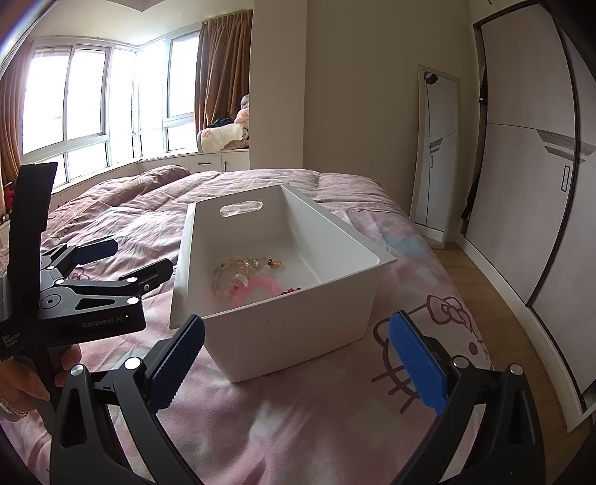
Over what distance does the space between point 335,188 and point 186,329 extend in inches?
28.39

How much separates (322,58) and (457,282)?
176.5 cm

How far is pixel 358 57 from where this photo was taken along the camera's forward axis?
45.15 inches

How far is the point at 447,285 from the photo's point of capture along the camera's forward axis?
0.884 ft

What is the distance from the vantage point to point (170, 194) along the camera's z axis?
28.60 inches

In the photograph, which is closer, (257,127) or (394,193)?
(257,127)

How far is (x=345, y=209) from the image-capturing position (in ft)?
1.76

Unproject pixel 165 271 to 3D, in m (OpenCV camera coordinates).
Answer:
(-0.107, 0.018, 0.163)

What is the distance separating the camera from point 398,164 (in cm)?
149.1

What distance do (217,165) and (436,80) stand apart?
78.06 inches

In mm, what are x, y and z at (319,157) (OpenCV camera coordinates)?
(154, -640, 1533)

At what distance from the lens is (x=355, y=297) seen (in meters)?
0.18

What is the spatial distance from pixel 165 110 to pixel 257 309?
3.15 m

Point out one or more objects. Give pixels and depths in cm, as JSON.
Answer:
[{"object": "beads", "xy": [246, 278], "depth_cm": 31.1}, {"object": "soft quilt", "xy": [298, 422], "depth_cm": 14.6}]

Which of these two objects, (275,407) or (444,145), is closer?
(275,407)

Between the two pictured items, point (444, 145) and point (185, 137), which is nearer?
point (444, 145)

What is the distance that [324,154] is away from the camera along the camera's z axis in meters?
1.52

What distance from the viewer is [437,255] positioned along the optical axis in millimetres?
1509
